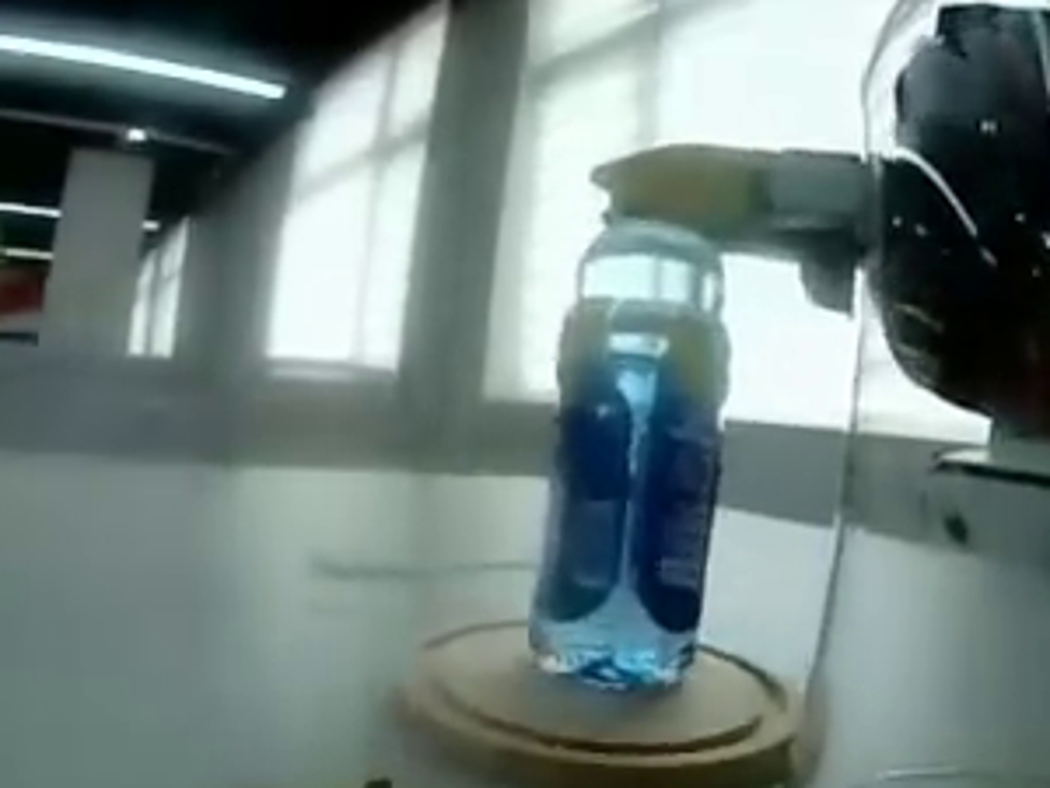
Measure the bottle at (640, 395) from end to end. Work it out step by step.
Physical span ≈ 17.9 cm
Edges: (609, 688), (659, 224)
Span in the image = sqrt((659 - 609)^2 + (688 - 224)^2) = 467 px
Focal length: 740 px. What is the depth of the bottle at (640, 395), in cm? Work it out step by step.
Distance = focal length * physical span / span in the image = 740 * 17.9 / 467 = 28.4 cm
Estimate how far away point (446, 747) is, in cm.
25.9
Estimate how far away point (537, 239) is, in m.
2.26
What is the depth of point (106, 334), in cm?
426.9
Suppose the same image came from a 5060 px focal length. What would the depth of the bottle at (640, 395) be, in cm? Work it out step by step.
Distance = focal length * physical span / span in the image = 5060 * 17.9 / 467 = 193.9 cm
